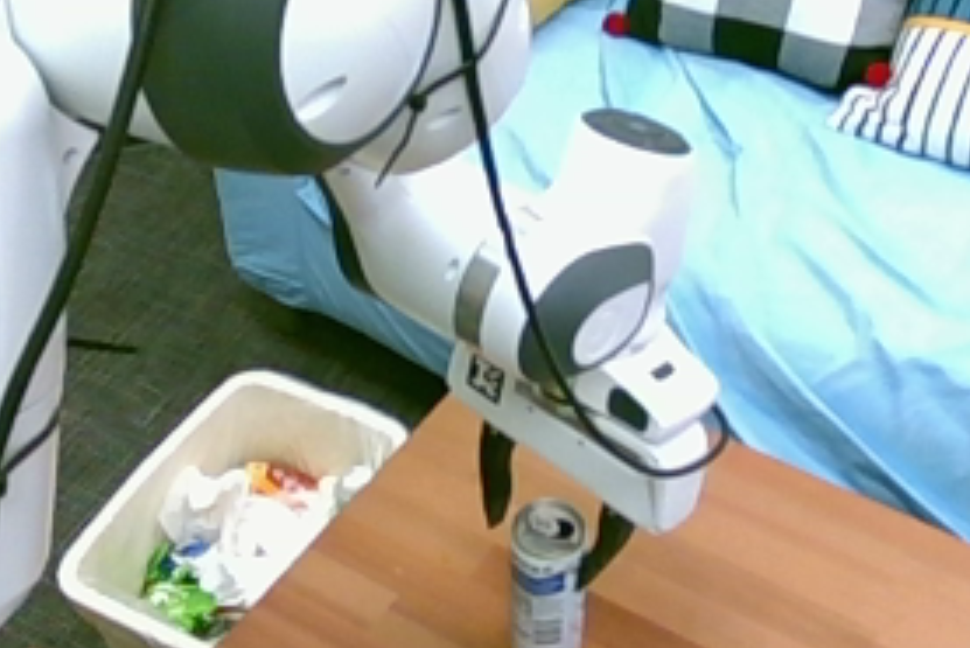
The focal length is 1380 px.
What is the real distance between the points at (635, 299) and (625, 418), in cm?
10.4
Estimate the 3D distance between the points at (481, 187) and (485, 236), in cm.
3.9
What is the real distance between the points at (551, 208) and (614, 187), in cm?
3.9
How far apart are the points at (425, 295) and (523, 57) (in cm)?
23.3
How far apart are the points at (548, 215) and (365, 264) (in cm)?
11.3
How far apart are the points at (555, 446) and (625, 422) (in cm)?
8.7
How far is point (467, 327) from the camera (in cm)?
77.6
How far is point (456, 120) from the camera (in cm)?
56.4
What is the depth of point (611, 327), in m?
0.780
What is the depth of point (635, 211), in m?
0.783
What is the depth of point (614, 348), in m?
0.797
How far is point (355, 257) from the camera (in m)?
0.805
